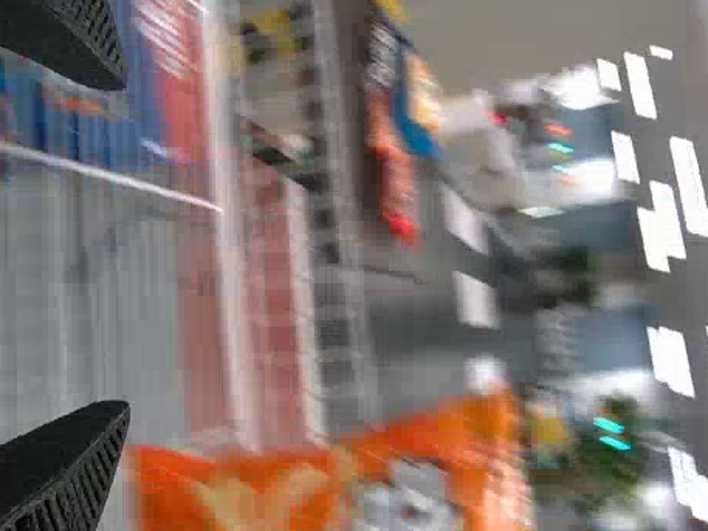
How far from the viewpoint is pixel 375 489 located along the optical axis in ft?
1.099

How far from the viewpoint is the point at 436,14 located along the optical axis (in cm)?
182.2

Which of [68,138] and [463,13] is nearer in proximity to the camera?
[68,138]

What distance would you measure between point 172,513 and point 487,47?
1998 mm

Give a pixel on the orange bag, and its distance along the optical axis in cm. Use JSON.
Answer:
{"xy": [333, 524], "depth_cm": 32.6}

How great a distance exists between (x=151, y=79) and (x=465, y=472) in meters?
0.343

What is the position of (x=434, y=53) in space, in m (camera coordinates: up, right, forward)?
(0.728, 0.276, 2.052)

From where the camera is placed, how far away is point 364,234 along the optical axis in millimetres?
1318

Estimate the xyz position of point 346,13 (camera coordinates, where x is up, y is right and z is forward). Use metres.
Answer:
(0.606, -0.018, 1.436)

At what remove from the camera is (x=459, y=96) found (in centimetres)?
243.5

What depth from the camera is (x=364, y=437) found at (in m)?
0.359

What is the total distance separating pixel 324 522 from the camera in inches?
12.82

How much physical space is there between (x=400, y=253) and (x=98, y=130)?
111.3 cm

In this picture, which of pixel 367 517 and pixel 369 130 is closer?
pixel 367 517

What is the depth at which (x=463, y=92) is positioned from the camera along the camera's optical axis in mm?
2382

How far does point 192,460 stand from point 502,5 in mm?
1774

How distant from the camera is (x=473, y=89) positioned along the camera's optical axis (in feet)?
7.725
